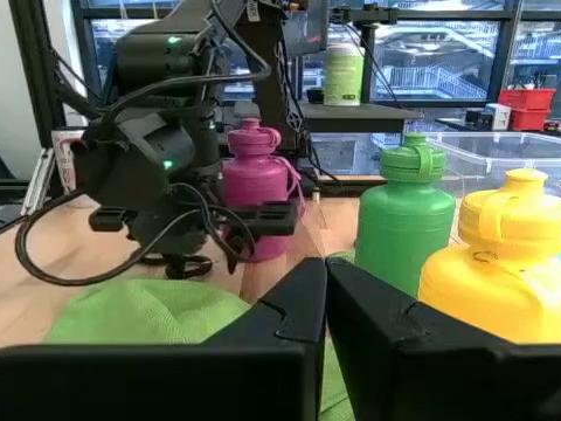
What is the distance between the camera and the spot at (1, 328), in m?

0.333 m

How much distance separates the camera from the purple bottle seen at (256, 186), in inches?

16.1 in

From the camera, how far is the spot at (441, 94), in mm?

2530 mm

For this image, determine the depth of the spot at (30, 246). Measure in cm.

48.5 cm

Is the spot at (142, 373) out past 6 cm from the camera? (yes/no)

no

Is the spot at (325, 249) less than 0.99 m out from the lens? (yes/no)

yes

